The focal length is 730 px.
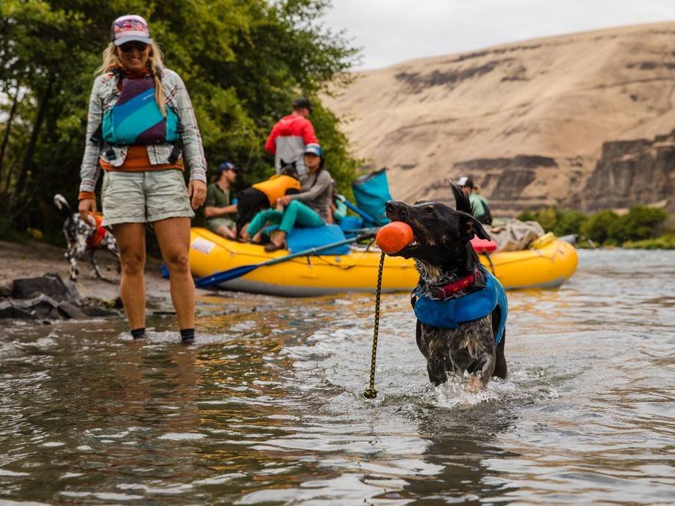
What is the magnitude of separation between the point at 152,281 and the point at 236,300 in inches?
83.9

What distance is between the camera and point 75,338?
685 centimetres

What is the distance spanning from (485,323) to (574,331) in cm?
356

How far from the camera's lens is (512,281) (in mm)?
12769

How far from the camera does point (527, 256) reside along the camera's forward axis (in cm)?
1300

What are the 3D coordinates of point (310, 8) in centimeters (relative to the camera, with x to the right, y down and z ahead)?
(-72, -659, 1967)

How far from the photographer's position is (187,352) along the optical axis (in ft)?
19.6

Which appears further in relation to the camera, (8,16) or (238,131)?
(238,131)

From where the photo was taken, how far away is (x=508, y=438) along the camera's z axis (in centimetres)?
354

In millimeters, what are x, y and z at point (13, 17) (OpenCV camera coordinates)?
(-5193, -3779, 11693)

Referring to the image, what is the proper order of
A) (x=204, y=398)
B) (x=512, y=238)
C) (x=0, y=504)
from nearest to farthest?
(x=0, y=504) < (x=204, y=398) < (x=512, y=238)

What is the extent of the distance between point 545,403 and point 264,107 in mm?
14843

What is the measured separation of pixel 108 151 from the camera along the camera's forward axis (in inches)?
230

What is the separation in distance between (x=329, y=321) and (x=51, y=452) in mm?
5243

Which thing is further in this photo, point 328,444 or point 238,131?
point 238,131

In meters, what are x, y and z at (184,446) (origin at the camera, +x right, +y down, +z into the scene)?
(-0.70, 0.89, 3.35)

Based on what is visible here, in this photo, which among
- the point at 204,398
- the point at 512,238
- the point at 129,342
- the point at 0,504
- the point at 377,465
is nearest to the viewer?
the point at 0,504

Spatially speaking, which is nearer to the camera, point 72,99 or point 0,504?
point 0,504

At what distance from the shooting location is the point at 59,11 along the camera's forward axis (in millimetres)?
11921

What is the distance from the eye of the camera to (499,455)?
3.23 meters

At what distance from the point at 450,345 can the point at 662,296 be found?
8562mm

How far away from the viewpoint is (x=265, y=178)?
1671cm

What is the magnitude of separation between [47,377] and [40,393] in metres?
0.52
